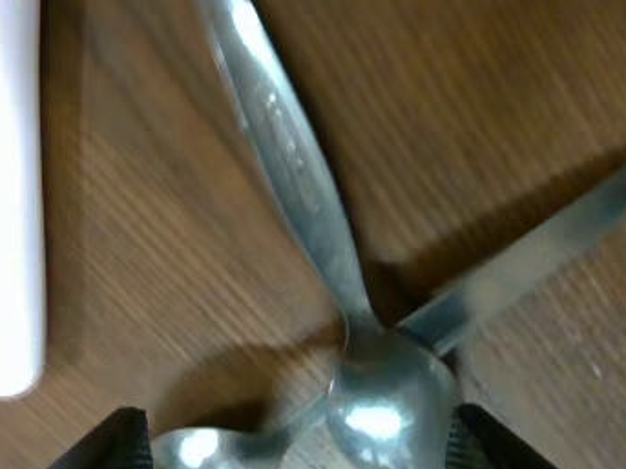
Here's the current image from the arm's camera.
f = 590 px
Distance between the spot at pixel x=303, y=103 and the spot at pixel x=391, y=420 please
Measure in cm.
6.4 centimeters

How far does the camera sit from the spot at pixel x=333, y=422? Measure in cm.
12.0 centimeters

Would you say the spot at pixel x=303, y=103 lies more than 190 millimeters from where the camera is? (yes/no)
No

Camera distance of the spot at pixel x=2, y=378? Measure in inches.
4.9 inches

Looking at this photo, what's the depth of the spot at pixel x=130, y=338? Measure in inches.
5.0 inches

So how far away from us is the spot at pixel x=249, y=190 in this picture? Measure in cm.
11.6 centimeters

